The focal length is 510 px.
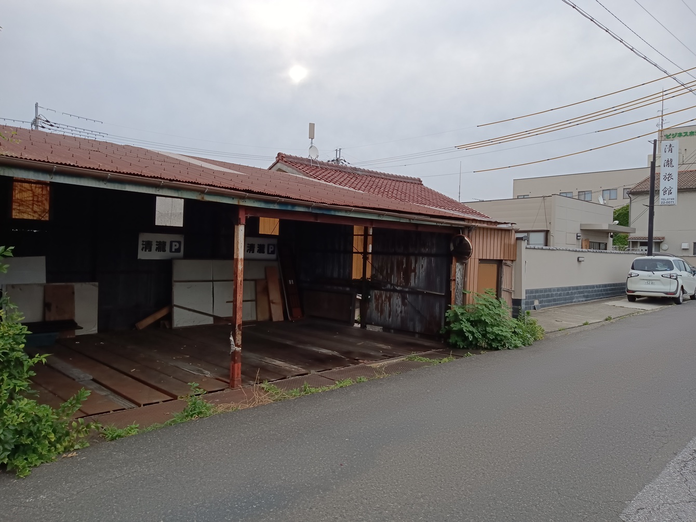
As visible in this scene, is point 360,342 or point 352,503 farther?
point 360,342

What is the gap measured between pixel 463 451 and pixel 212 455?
2262mm

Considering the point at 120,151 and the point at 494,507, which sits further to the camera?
the point at 120,151

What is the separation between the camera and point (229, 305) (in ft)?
41.0

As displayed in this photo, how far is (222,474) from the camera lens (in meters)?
4.16

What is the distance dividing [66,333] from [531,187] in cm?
5348

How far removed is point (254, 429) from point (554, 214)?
2430cm

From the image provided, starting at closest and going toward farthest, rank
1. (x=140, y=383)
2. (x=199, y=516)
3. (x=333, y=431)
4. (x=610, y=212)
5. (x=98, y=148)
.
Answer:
1. (x=199, y=516)
2. (x=333, y=431)
3. (x=140, y=383)
4. (x=98, y=148)
5. (x=610, y=212)

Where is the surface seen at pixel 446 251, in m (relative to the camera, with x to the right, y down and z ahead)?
(2.06, -0.20, 10.74)

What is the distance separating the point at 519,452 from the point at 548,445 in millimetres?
372

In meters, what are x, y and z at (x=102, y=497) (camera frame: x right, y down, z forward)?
(-1.80, 1.73, 3.77)

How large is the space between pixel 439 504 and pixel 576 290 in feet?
51.4

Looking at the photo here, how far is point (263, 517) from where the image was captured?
3488 mm

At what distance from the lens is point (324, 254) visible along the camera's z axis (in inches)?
533

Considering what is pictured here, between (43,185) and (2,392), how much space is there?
253 inches

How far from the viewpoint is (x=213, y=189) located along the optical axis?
6.27m

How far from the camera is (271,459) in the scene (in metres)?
4.48

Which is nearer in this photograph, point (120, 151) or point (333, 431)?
point (333, 431)

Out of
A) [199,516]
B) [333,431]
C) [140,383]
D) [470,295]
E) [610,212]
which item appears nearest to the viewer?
[199,516]

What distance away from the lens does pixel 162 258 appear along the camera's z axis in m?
11.5

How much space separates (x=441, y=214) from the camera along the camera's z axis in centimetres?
1005

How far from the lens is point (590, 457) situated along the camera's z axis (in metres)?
4.55

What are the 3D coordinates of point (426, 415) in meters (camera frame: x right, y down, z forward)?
(0.88, 1.73, 5.76)
